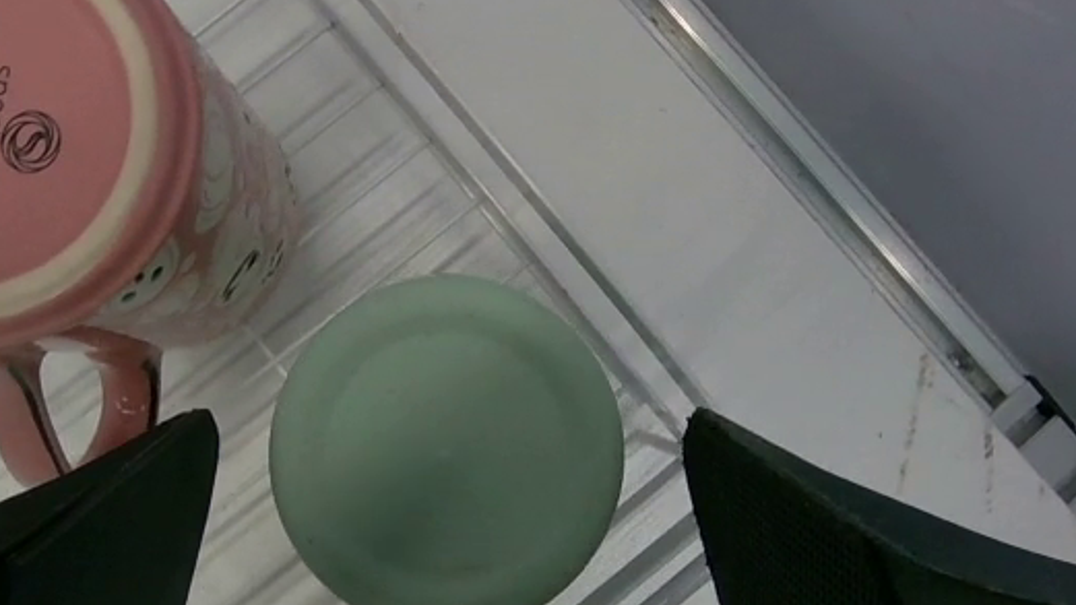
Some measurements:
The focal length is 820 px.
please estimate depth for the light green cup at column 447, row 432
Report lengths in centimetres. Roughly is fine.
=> 14 cm
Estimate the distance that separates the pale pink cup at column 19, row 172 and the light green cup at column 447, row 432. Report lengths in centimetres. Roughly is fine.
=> 10 cm
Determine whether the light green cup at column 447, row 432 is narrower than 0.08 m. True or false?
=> true
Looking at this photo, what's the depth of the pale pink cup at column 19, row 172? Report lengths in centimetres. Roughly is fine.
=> 15 cm
